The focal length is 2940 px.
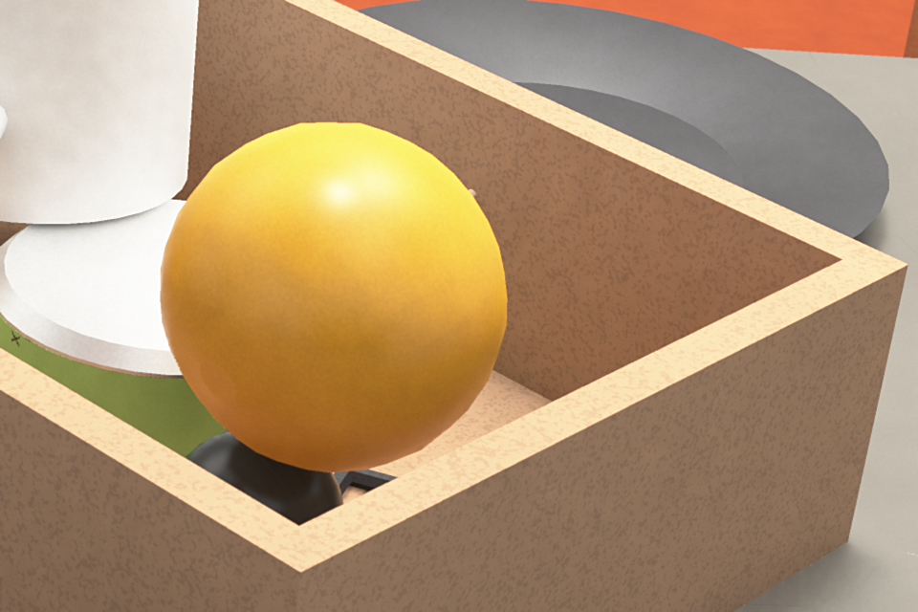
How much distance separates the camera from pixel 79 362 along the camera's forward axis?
0.667 meters

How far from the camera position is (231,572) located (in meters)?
0.539

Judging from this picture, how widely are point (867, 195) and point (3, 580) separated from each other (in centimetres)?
34.1

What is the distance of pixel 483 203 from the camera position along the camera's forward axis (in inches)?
28.90

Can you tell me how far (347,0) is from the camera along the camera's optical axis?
2.565m

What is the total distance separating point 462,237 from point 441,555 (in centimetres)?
6.9

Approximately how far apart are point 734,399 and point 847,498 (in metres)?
0.076

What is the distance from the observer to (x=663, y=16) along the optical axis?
262.1 centimetres

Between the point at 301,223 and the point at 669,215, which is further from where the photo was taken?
the point at 669,215

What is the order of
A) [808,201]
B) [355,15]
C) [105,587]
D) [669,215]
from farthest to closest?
1. [808,201]
2. [355,15]
3. [669,215]
4. [105,587]

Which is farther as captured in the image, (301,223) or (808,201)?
(808,201)

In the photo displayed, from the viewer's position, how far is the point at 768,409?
0.642 meters

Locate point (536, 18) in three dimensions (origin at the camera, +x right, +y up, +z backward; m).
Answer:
(0.025, 0.091, -0.933)

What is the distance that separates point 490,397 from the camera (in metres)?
0.736

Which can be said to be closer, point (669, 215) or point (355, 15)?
point (669, 215)

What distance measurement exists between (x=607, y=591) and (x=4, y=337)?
159mm

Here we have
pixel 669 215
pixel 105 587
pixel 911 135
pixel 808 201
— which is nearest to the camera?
pixel 105 587

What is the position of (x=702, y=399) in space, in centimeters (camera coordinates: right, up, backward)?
(5.1, -2.0, -61.7)

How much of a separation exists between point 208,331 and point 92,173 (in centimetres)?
13.1

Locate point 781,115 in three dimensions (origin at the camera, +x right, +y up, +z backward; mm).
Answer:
(98, 58, -893)

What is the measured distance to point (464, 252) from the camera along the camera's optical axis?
59.2cm

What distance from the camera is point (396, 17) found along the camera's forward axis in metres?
0.918

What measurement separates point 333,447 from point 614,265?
5.43 inches
